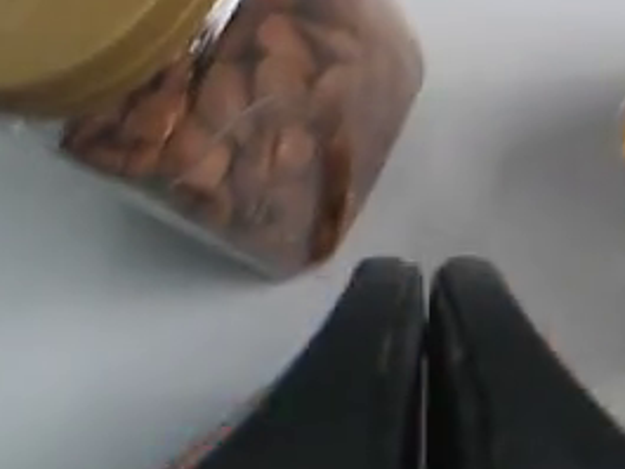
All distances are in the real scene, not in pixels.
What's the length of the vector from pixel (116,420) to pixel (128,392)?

1.0 centimeters

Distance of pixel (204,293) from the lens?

40.6 centimeters

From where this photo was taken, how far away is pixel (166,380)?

40.3 centimeters

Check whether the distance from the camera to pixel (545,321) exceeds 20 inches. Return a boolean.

False

